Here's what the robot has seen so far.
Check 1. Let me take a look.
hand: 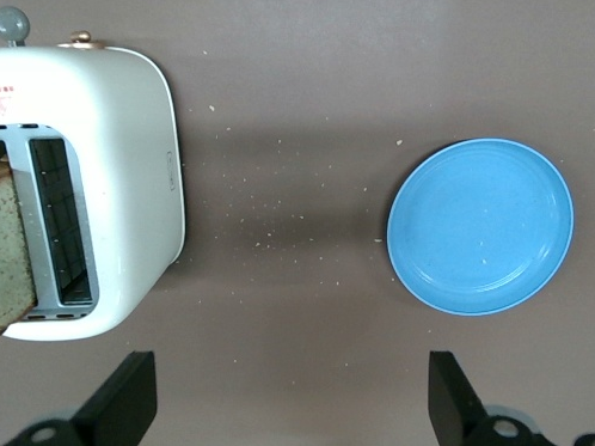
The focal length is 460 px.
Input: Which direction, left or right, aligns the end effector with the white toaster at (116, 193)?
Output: left
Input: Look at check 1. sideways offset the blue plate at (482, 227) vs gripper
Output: 18.4 centimetres to the right
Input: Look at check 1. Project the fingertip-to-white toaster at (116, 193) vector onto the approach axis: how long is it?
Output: 17.4 centimetres
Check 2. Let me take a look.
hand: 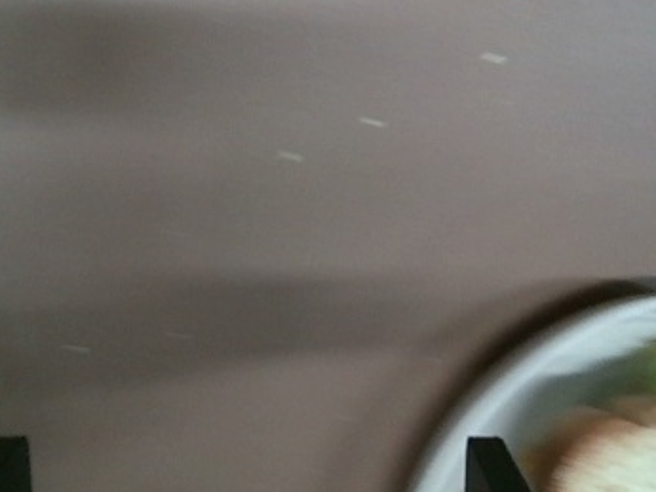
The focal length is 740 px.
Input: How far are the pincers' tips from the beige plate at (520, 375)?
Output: 15.3 centimetres
